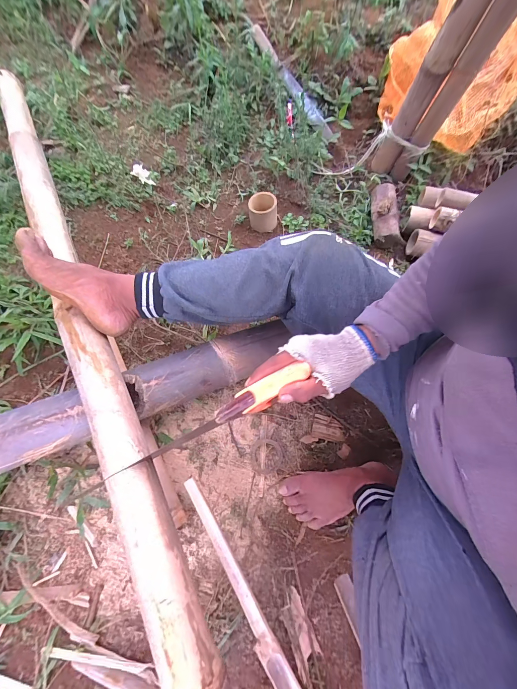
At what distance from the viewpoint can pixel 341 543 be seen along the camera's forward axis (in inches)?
21.56

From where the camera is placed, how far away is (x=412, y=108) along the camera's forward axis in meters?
0.723

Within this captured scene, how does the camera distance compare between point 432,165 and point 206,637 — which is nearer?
point 206,637

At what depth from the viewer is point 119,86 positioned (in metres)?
0.974

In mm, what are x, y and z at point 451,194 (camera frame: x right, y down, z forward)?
(510, -397, 740)

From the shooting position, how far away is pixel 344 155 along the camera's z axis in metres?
0.916

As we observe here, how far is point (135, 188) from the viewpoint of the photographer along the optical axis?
0.841 meters

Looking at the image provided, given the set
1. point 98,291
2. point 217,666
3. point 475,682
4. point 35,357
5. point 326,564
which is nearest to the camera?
point 475,682

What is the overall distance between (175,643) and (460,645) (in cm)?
29.8

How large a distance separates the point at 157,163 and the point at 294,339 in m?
0.837

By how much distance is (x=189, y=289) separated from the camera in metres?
0.485

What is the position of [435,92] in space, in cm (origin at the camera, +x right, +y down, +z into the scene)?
(43.6, -62.0, 68.8)

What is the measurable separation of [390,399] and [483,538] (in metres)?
0.228

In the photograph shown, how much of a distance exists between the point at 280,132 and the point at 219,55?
258mm

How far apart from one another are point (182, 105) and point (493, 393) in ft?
3.850

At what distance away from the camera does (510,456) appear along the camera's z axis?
21.4cm

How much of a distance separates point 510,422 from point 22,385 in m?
0.851

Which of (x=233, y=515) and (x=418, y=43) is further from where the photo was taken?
(x=418, y=43)

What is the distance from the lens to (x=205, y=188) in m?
0.855

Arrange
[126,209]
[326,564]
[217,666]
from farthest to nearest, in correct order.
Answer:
[126,209] → [326,564] → [217,666]

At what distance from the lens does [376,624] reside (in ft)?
0.925

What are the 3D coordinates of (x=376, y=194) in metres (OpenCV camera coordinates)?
(0.344, -0.436, 0.816)
